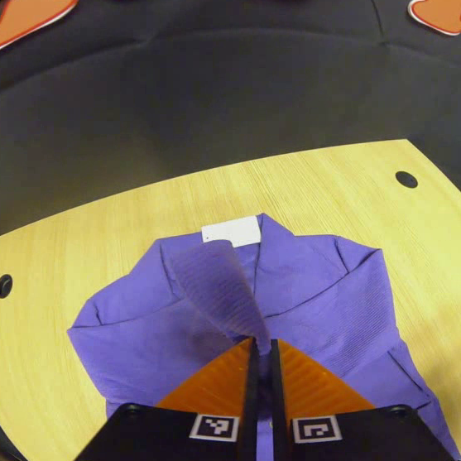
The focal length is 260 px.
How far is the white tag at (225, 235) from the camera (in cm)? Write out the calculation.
Real size ~ 9.0 cm
Opposite edges: (203, 240), (259, 228)
Apparent size = sqrt((259 - 203)**2 + (240 - 228)**2) = 57 px
Distance from the camera = focal length * real size / apparent size = 260 * 9.0 / 57 = 41.1 cm
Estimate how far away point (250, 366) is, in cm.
11.3
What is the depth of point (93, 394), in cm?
25.6
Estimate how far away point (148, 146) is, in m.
0.377
